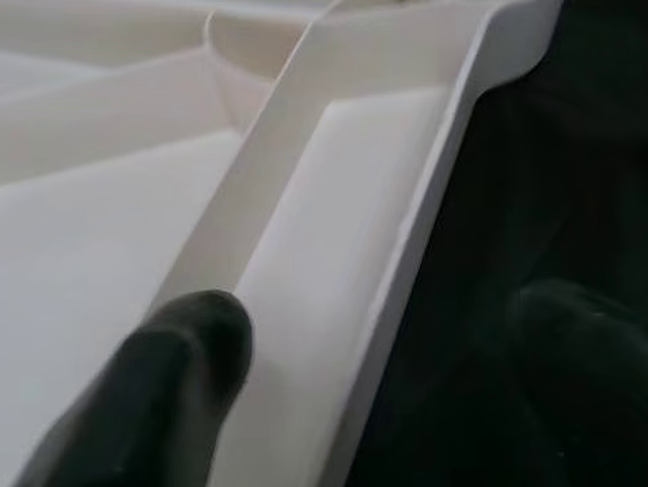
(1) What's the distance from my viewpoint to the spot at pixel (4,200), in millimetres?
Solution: About 221 millimetres from the camera.
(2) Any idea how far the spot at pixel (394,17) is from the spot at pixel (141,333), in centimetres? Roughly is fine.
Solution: Best guess: 14 centimetres.
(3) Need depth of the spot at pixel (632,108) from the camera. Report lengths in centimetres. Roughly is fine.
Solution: It's 18 centimetres away.
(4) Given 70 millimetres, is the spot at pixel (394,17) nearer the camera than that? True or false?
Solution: False
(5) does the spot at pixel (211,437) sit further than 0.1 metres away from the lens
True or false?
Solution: False
